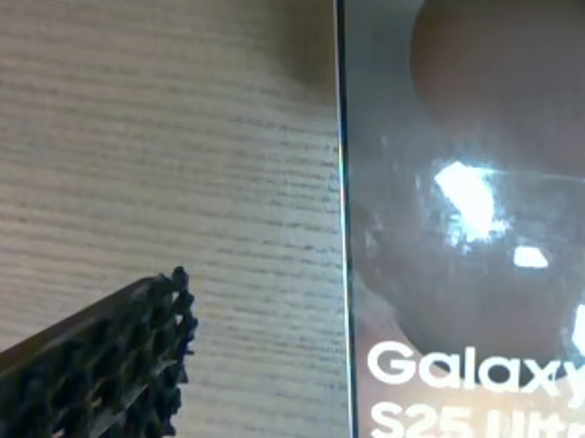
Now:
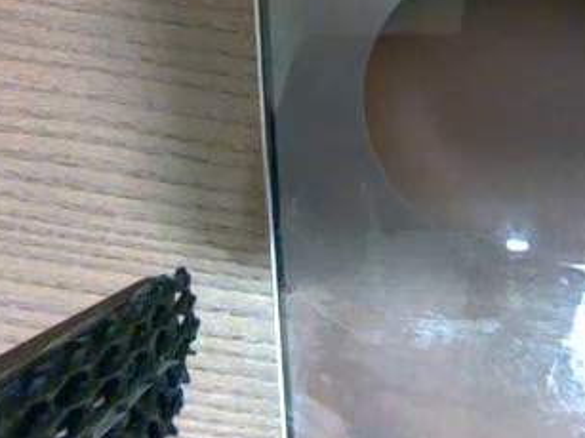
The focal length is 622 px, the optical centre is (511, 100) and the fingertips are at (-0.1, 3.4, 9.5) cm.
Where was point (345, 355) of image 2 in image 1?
[394, 252]
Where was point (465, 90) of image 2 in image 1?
[482, 49]
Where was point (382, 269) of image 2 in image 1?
[422, 182]
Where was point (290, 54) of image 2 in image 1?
[357, 24]
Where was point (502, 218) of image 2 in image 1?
[509, 143]
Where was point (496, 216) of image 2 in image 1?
[505, 142]
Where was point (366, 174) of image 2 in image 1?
[412, 113]
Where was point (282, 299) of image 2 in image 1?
[347, 209]
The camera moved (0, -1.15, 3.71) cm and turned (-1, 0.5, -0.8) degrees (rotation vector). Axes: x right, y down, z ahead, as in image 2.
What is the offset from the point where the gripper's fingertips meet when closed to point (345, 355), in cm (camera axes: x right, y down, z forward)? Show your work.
Same point in image 1: (394, 252)
Lens distortion: small
With the camera's turn undone = (394, 252) rotated by (1, -0.5, 0.8) degrees = (387, 239)
Parallax in y = 239 − 355 = -116 px
Pixels from centre = 239 − 100 = 139 px
Depth = (focal length × move down − pixels from centre × move ahead) / parallax = (622 × (-1.15) − 139 × 3.71) / (-116) = (-715.3 − 515.69) / (-116) = -1230.99 / (-116) = 10.6 cm
Right of the camera = (x − centre x) × depth / focal length = (345 − 511) × 10.6 / 622 = -2.8 cm
Down from the camera = (y − centre y) × depth / focal length = (355 − 100) × 10.6 / 622 = 4.3 cm
From the fingertips = (right, down, depth) − fingertips = (-2.8, 4.3, 10.6) − (-0.1, 3.4, 9.5) = (-2.7, 0.9, 1.1) cm
Between the fingers? maybe
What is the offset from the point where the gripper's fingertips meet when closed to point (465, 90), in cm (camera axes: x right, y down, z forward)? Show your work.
Same point in image 1: (482, 49)
Lens distortion: small
With the camera's turn undone = (482, 49) rotated by (1, -0.5, 0.8) degrees = (477, 38)
Parallax in y = 38 − 90 = -52 px
Pixels from centre = 38 − 100 = -62 px
Depth = (focal length × move down − pixels from centre × move ahead) / parallax = (622 × (-1.15) − (-62) × 3.71) / (-52) = (-715.3 − (-230.02)) / (-52) = -485.28 / (-52) = 9.3 cm
Right of the camera = (x − centre x) × depth / focal length = (465 − 511) × 9.3 / 622 = -0.7 cm
Down from the camera = (y − centre y) × depth / focal length = (90 − 100) × 9.3 / 622 = -0.1 cm
From the fingertips = (right, down, depth) − fingertips = (-0.7, -0.1, 9.3) − (-0.1, 3.4, 9.5) = (-0.6, -3.5, -0.2) cm
Between the fingers? no
